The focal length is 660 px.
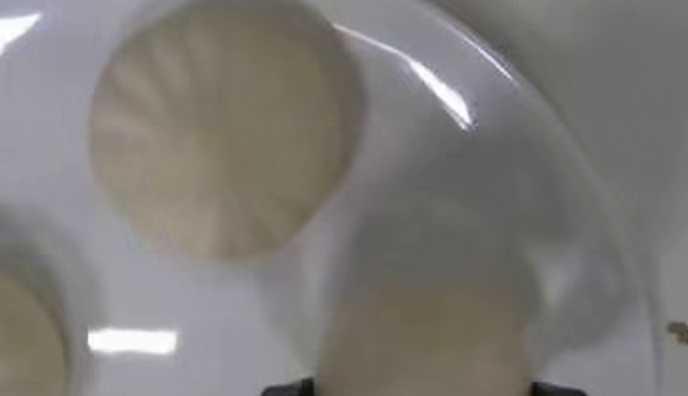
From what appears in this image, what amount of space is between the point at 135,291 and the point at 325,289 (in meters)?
0.068

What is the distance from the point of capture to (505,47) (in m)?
0.245

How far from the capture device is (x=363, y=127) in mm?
233

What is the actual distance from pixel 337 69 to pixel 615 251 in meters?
0.116

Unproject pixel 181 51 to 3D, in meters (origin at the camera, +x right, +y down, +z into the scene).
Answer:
(-0.054, -0.048, 0.225)

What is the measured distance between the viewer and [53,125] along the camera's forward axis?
0.763 feet

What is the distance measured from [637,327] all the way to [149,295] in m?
0.175

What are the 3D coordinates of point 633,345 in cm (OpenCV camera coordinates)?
(10.3, 5.2, 22.4)

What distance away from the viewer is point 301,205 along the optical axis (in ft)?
0.765

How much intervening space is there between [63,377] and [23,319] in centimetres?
2.5

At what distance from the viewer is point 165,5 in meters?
0.225

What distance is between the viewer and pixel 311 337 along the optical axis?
23.9 cm

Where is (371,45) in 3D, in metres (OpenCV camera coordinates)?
(0.010, -0.051, 0.224)

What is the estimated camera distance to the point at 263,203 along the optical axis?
0.230 metres

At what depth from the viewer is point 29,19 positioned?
0.733 ft

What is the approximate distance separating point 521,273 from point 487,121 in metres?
0.057

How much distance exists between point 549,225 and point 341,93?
0.287ft

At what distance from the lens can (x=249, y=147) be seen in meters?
0.227
